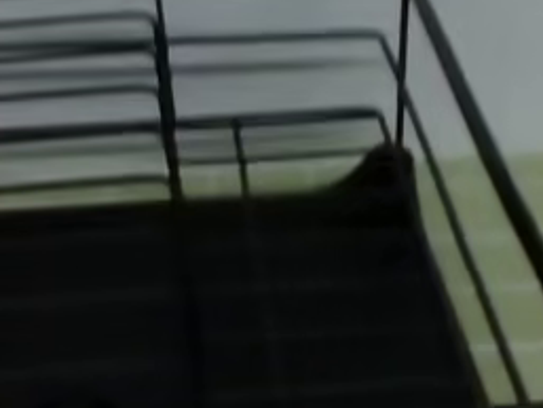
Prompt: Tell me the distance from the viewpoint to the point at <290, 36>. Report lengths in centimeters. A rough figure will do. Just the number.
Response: 63

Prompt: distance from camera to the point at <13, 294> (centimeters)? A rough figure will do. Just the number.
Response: 54

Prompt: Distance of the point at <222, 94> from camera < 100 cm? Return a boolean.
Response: True

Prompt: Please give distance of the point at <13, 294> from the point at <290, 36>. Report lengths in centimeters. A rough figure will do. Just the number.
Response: 19

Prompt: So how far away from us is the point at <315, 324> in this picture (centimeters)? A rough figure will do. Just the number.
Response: 53

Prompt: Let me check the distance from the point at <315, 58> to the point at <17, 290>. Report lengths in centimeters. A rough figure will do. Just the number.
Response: 20

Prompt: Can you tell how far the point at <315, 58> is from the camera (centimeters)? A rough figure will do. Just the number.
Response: 64

